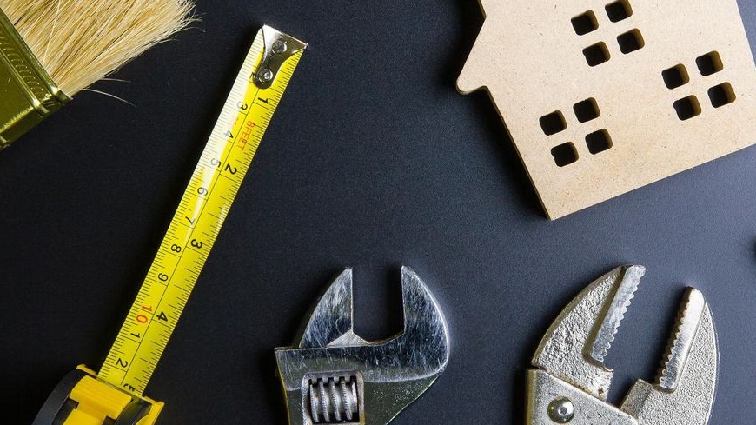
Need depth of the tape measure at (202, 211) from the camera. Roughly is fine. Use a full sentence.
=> The tape measure at (202, 211) is at a depth of 34cm.
